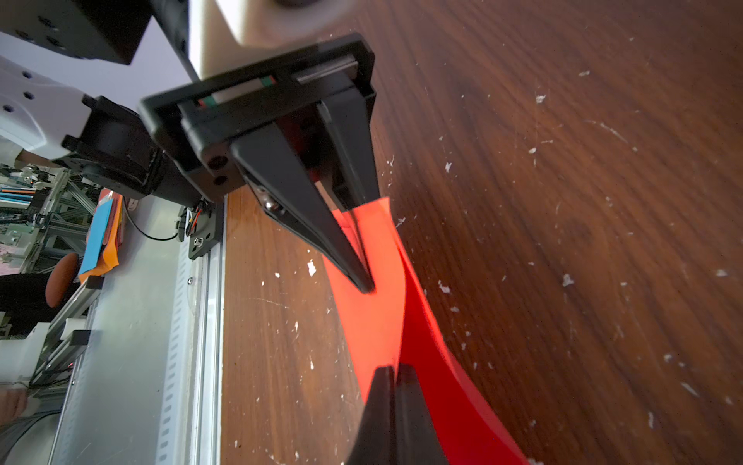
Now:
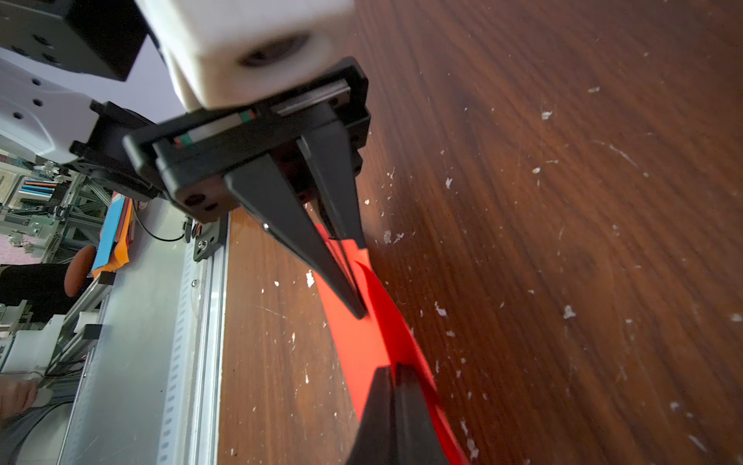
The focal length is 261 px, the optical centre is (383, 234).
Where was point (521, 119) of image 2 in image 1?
[516, 103]
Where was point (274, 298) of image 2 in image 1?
[276, 290]
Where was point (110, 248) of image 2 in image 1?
[98, 251]
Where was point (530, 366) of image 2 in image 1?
[533, 333]
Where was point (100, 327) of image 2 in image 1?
[88, 332]
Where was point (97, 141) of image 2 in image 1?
[90, 136]
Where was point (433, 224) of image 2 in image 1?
[435, 207]
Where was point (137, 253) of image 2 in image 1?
[126, 256]
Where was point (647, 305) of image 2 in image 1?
[640, 267]
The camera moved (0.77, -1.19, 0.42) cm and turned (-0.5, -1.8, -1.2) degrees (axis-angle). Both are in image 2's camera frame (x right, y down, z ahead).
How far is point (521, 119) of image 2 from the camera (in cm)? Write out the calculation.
Match in image 1: (516, 103)
Lens distortion: small, but non-square pixels can throw off triangulation
Estimated depth ≈ 15.8 cm
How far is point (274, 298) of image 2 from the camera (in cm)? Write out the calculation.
Match in image 1: (276, 290)
Lens distortion: small
Corrected for the turn = (276, 290) rotated by (0.5, 1.8, 1.2) degrees = (285, 285)
Shift in y = 285 - 298 = -13 px
Pixels from centre = 285 - 234 = 51 px
Depth = (focal length · move down - pixels from centre · move ahead) / shift = (261 · (-1.19) - 51 · 0.42) / (-13) = (-310.59 - 21.42) / (-13) = -332.01 / (-13) = 25.5 cm
